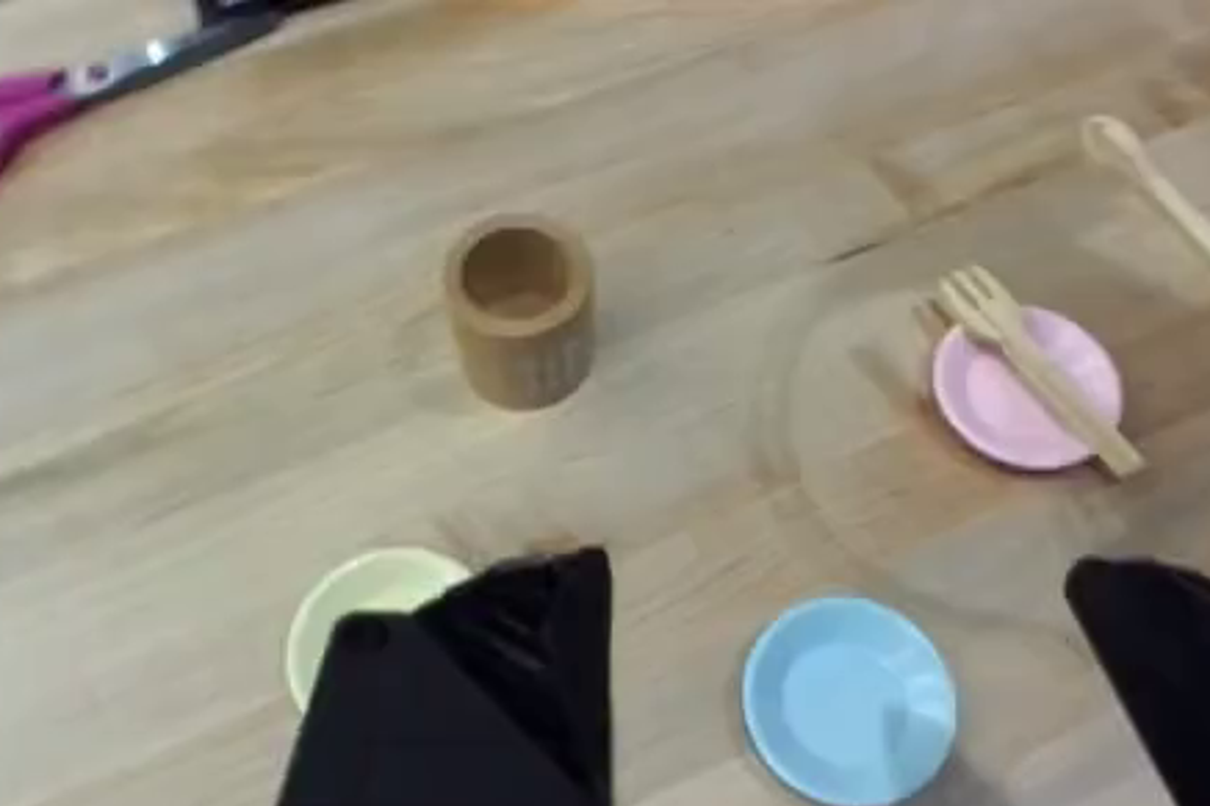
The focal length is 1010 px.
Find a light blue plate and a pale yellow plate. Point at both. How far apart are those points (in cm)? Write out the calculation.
Light blue plate: pixel (848, 691), depth ≈ 38.0 cm
Pale yellow plate: pixel (391, 580), depth ≈ 39.1 cm
Difference across the image ≈ 18.0 cm
Depth difference = 39.1 − 38.0 = 1.1 cm
Straight-line distance = √(difference across the image² + depth difference²) = √(18.0² + 1.1²) = 18.0 cm
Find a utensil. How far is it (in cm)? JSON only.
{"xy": [1111, 142], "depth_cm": 49.1}
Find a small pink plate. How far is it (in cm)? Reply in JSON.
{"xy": [995, 414], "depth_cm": 43.0}
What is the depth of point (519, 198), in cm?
47.5
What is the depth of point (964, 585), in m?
0.40
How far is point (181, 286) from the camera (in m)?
0.45
